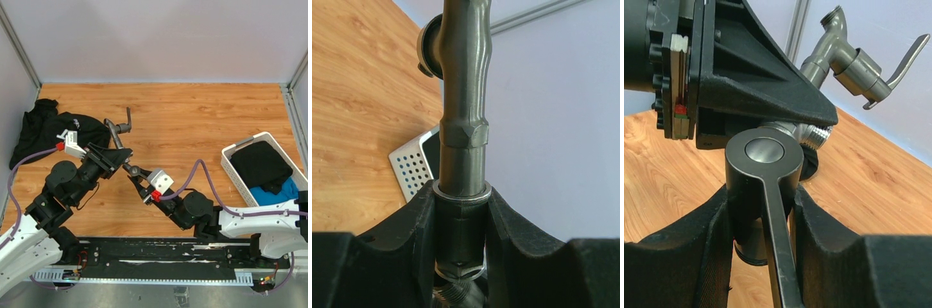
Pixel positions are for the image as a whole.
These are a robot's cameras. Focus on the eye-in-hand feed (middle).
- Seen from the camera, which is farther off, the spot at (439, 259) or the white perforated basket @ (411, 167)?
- The white perforated basket @ (411, 167) is the more distant one.
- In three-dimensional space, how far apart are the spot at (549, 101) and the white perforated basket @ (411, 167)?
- Approximately 50.0 centimeters.
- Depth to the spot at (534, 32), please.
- Roughly 87.8 centimeters.
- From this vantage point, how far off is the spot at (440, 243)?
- Its depth is about 11.9 centimeters.
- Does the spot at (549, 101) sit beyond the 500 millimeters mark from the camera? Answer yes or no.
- Yes
